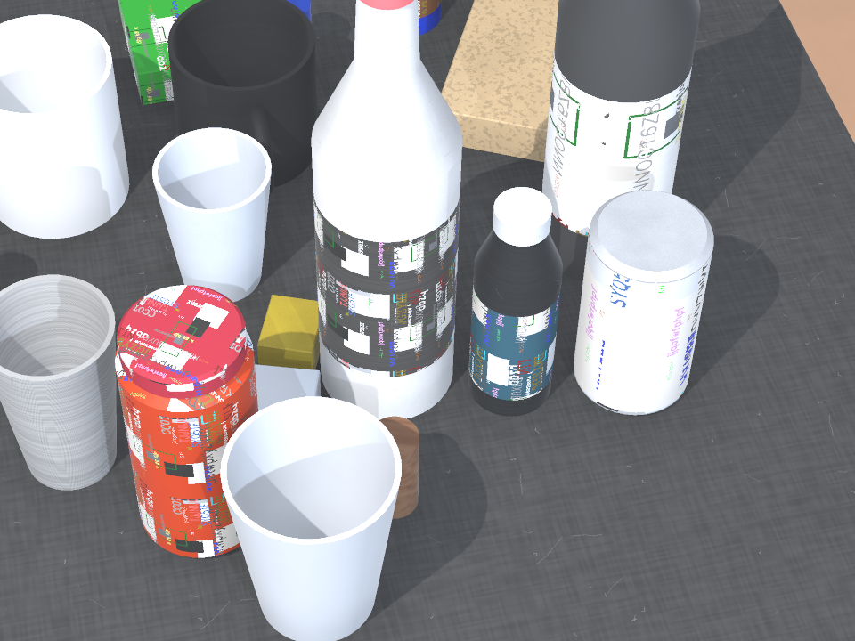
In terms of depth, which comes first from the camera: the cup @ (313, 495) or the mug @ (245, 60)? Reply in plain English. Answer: The nearer one is the cup.
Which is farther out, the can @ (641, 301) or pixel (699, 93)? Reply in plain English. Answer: That's pixel (699, 93).
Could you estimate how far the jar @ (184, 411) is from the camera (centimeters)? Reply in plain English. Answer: Roughly 95.4 centimetres.
